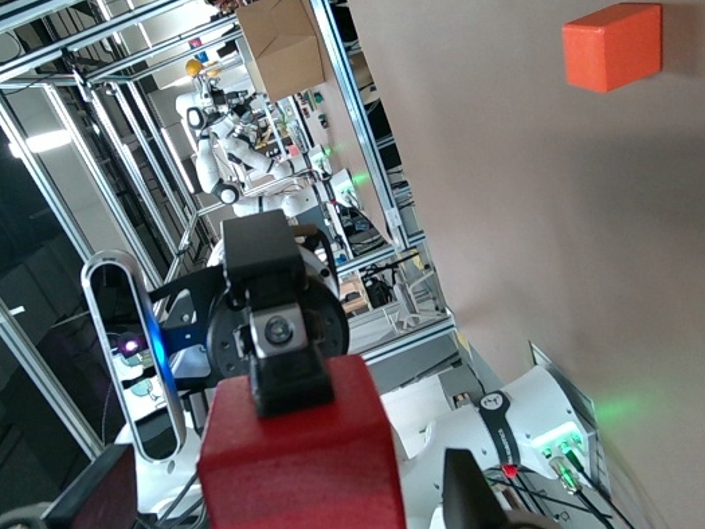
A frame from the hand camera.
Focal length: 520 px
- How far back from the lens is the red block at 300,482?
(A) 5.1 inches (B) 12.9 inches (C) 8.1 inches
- A
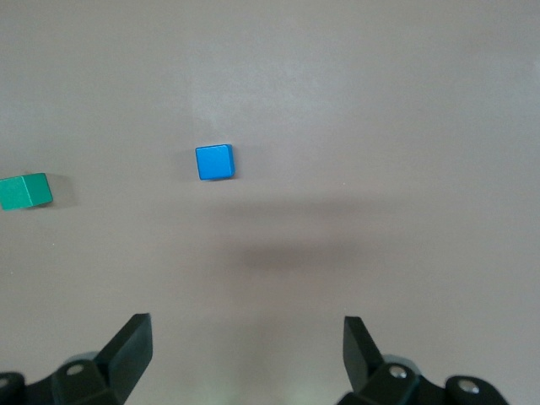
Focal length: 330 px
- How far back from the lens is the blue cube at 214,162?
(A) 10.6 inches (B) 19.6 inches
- B
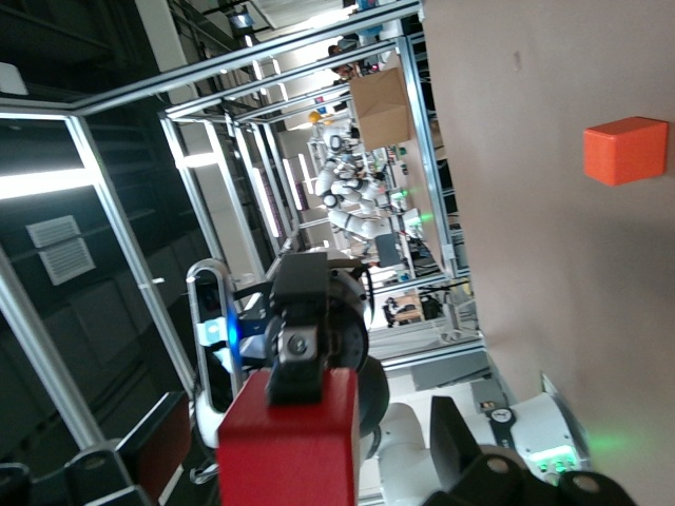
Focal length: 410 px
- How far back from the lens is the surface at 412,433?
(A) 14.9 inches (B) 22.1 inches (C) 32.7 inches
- C
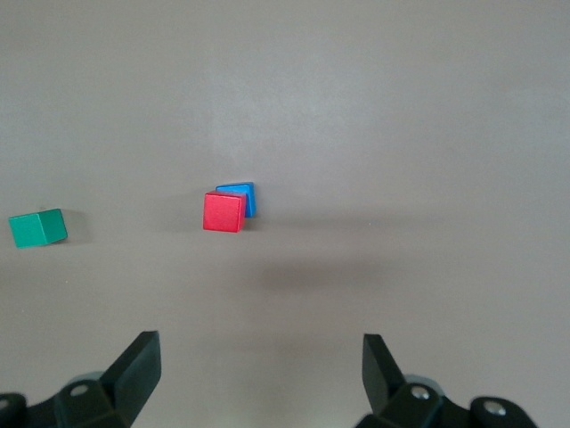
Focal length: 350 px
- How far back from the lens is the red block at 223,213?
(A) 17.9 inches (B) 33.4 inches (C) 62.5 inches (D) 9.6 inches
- A
